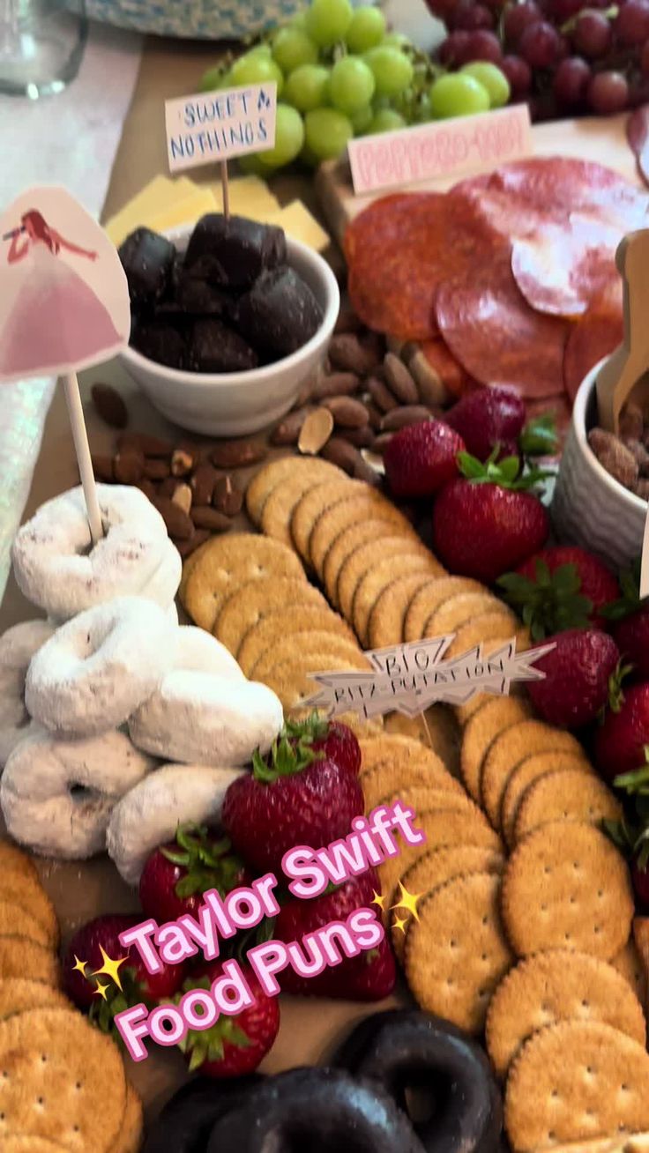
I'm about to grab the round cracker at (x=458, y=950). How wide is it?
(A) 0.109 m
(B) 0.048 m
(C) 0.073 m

B

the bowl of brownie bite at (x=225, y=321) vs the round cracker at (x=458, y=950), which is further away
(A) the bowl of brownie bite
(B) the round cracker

A

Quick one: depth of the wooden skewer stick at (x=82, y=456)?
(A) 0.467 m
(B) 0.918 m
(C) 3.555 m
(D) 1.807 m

A

